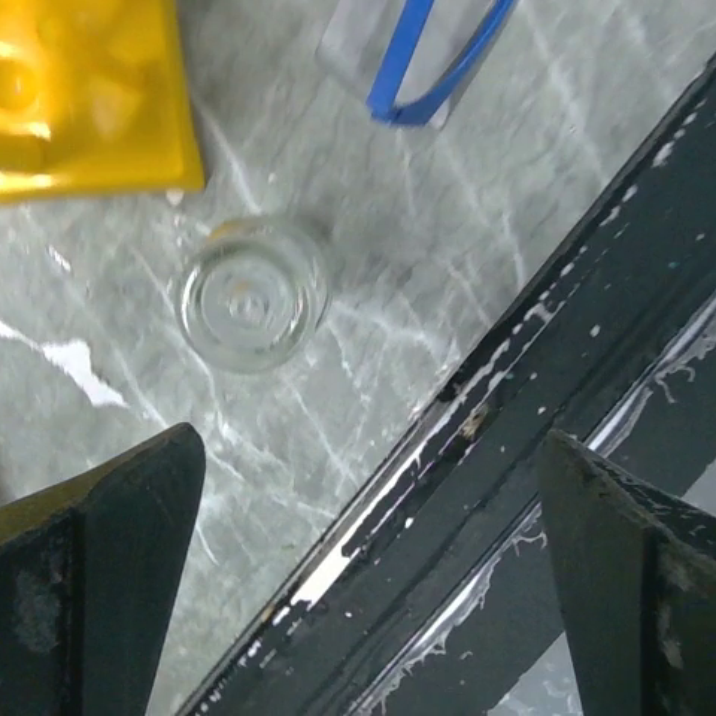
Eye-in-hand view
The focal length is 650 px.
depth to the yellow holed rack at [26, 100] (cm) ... 22
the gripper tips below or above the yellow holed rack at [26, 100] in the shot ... below
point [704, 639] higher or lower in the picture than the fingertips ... lower
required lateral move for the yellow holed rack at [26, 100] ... left
